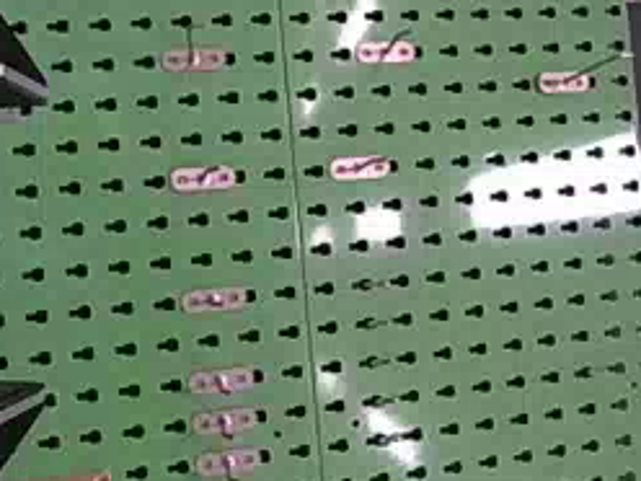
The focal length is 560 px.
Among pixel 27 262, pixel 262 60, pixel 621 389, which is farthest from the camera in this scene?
pixel 621 389

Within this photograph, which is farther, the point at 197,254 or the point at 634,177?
the point at 634,177

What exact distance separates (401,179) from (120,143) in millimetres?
403

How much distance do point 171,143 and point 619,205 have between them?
0.69 meters

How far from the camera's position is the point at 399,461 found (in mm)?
815

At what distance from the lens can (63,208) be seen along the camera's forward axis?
0.73 m

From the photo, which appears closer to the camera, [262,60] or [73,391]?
[73,391]

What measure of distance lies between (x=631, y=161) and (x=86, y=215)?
82.6 cm

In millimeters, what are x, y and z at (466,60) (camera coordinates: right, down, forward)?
(219, -271, 855)

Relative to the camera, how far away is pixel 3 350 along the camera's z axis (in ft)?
2.33

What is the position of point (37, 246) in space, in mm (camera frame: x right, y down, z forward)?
(-379, 9, 722)

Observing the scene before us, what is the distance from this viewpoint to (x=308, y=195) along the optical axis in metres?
0.80

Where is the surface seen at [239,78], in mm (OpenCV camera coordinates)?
(-116, -229, 785)

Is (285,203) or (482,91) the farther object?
(482,91)

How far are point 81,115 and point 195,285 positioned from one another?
0.28 metres

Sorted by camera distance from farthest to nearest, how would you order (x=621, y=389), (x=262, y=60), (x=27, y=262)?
1. (x=621, y=389)
2. (x=262, y=60)
3. (x=27, y=262)

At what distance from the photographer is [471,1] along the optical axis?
85.9 centimetres

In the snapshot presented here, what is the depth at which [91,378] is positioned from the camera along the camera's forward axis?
732 mm

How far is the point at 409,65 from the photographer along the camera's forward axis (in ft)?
2.74

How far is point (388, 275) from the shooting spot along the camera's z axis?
0.82 metres

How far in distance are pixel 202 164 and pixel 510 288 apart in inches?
19.32

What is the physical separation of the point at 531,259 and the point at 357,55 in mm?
402

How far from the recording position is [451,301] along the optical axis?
83.7cm
